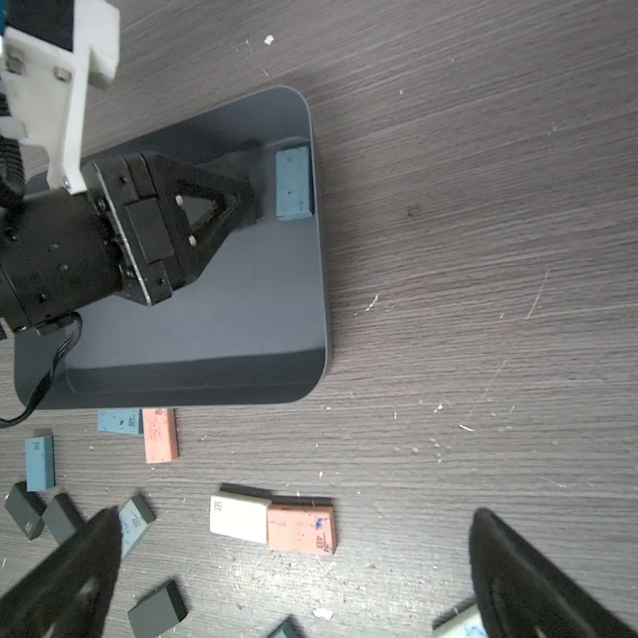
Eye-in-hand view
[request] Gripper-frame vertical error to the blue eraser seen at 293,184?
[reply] Go 5.5 cm up.
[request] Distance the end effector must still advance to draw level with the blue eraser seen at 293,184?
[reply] It's 20.0 cm.
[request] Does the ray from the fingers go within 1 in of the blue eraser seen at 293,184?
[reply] Nope
